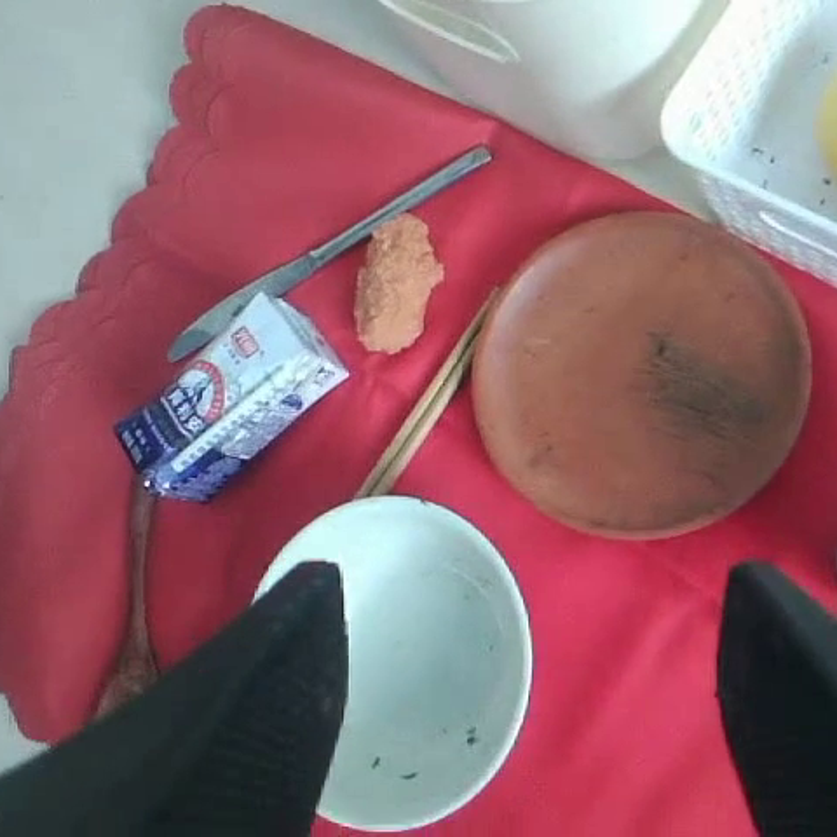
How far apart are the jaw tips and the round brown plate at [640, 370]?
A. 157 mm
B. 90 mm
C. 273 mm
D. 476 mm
C
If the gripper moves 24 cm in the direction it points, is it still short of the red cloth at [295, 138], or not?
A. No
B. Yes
B
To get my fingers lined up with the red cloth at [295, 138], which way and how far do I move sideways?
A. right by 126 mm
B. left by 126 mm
B
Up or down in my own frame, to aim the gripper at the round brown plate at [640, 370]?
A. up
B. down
B
